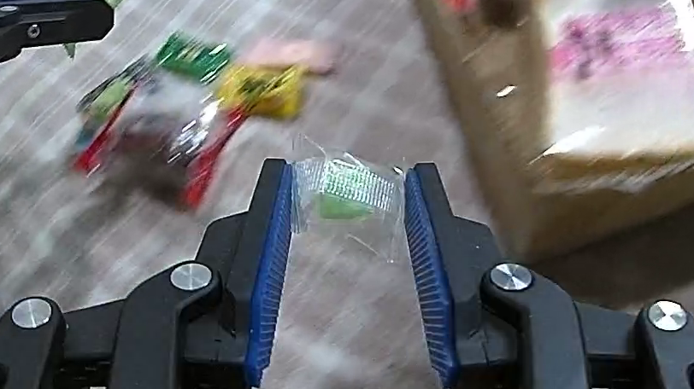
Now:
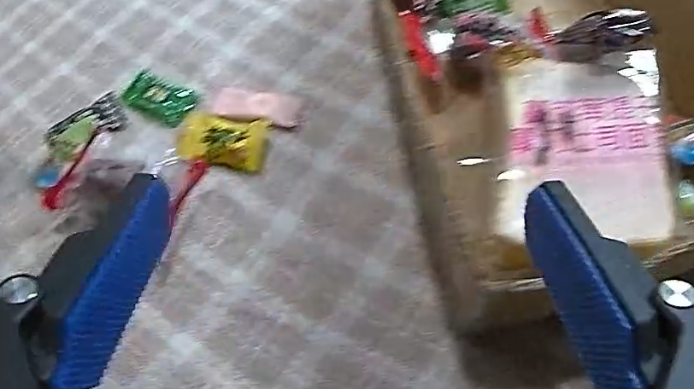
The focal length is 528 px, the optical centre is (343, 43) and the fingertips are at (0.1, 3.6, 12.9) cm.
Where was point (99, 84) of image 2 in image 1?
[131, 51]
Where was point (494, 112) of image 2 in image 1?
[530, 38]
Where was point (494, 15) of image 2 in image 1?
out of view
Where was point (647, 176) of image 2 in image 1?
[688, 84]
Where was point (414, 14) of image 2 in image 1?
out of view
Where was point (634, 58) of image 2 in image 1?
out of view
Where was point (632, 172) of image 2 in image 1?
[673, 81]
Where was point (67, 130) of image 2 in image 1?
[100, 96]
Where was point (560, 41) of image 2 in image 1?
out of view
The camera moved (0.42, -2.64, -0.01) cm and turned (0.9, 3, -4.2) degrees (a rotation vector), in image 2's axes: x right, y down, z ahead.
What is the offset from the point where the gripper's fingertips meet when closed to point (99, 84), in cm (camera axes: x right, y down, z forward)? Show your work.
Same point in image 1: (131, 51)
Lens distortion: too large to triangulate
Depth ≈ 31.2 cm
Right of the camera ≈ -15.6 cm
Down from the camera ≈ 2.6 cm
From the fingertips = (right, down, depth) − fingertips = (-15.6, 2.6, 31.2) − (0.1, 3.6, 12.9) = (-15.7, -1.0, 18.3) cm
Would the fingertips close on that exact spot? no
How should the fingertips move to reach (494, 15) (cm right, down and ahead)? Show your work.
Same point in image 1: out of view, so can't triangulate
Depth ≈ 29.1 cm
Right of the camera ≈ 8.6 cm
Down from the camera ≈ -1.6 cm
From the fingertips = (right, down, depth) − fingertips = (8.6, -1.6, 29.1) − (0.1, 3.6, 12.9) = (8.5, -5.2, 16.2) cm
Would the fingertips close on that exact spot? no
